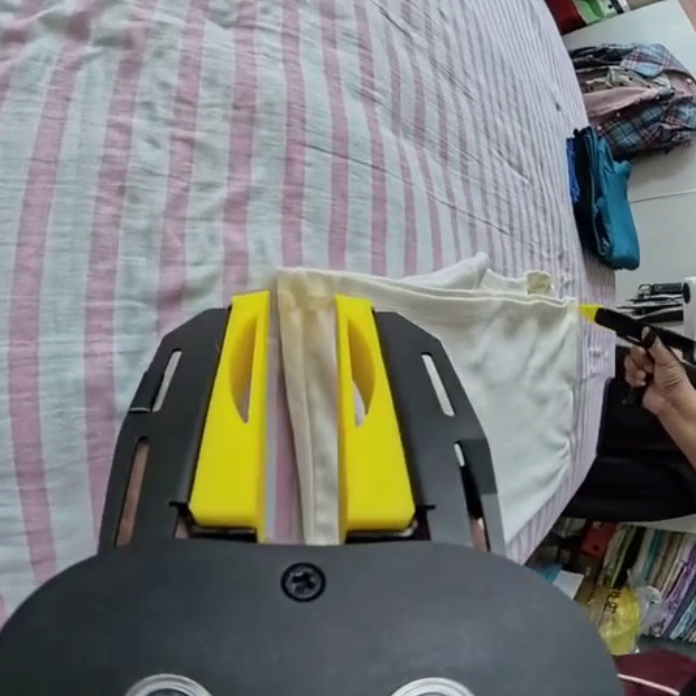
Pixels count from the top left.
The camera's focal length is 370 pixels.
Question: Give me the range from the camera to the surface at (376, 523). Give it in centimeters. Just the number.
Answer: 6.7

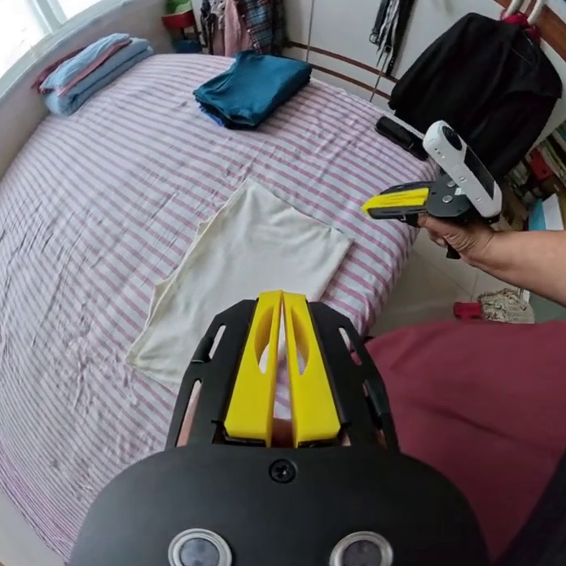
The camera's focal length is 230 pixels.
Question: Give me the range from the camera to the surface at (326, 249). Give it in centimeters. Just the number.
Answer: 51.4

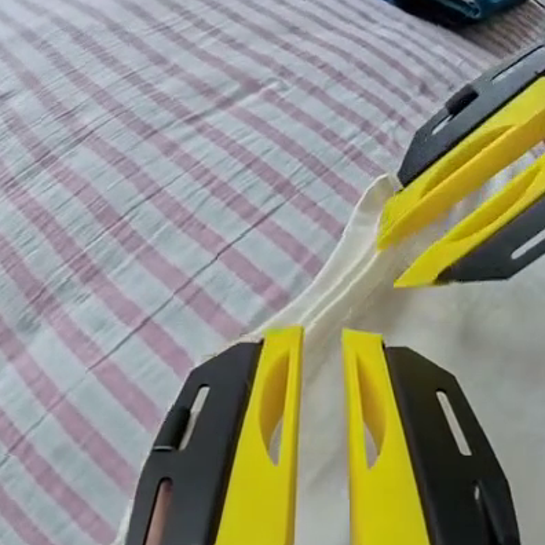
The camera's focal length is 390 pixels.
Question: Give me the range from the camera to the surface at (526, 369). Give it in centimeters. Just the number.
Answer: 24.3

